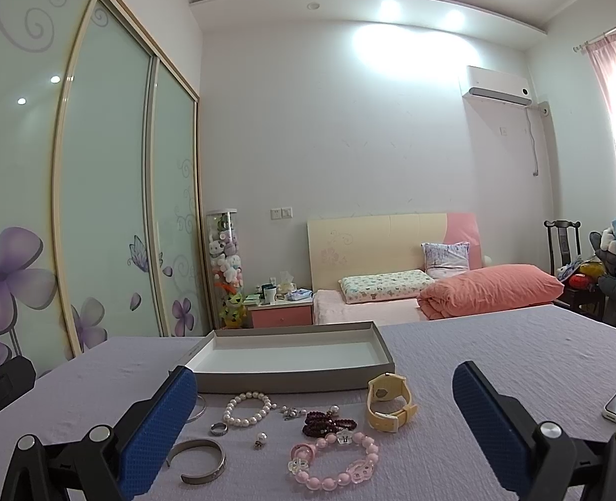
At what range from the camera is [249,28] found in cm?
246.6

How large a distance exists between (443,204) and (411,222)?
15.02 inches

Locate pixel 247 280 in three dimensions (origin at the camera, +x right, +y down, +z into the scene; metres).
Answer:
(-0.509, 0.246, 2.549)

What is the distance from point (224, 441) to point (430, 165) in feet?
8.86

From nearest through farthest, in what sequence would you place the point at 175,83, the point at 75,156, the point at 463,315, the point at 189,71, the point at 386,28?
the point at 75,156 → the point at 463,315 → the point at 175,83 → the point at 189,71 → the point at 386,28

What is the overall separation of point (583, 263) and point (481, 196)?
1.14 metres

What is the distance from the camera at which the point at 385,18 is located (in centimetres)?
237.5

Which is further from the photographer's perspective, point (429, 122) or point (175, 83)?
point (429, 122)

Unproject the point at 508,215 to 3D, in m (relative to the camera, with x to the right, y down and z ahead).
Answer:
(1.929, -0.382, 2.530)

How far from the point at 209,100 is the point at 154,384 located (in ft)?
8.83

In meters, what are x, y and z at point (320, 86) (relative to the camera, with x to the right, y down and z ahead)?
(0.095, -1.475, 2.495)

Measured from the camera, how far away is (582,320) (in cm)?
46.7

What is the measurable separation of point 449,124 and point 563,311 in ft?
8.08

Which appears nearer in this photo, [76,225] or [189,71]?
[76,225]

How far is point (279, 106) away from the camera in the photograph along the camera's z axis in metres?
2.50

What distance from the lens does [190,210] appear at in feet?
7.66

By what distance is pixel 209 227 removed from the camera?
240.2cm

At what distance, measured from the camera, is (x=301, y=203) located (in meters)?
2.54

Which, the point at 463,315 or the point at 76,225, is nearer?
the point at 76,225

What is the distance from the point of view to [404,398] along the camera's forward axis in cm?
33.3

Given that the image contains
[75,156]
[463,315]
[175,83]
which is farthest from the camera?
[175,83]

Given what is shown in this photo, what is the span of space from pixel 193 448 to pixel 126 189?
1.54 m

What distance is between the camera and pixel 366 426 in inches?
11.75
